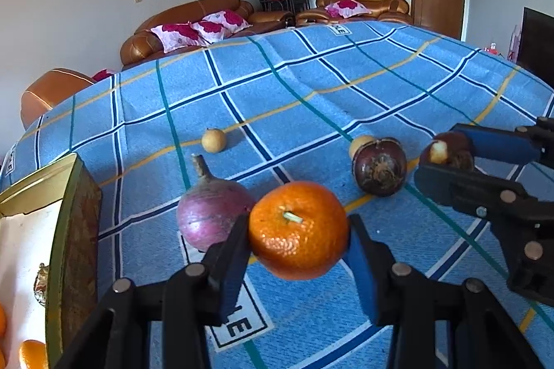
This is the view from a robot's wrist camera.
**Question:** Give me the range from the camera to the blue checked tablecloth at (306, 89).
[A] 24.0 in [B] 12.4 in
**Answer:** [B] 12.4 in

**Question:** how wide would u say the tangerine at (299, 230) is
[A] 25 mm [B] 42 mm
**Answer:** [B] 42 mm

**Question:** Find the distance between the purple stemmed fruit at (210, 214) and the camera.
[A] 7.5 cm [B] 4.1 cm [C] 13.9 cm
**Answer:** [C] 13.9 cm

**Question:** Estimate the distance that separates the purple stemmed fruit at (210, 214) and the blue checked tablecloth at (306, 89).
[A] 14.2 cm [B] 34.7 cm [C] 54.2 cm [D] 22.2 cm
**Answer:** [D] 22.2 cm

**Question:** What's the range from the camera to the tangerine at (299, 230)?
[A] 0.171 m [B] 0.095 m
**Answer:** [B] 0.095 m

